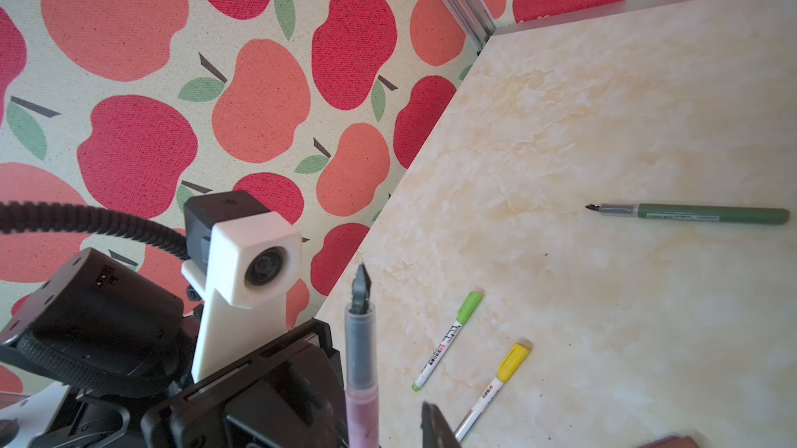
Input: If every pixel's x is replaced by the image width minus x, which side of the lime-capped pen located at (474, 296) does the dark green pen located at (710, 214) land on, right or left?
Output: left
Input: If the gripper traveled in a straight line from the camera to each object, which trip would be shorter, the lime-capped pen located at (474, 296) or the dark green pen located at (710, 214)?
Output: the dark green pen
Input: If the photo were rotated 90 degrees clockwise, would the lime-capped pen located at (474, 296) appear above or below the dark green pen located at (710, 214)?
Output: above
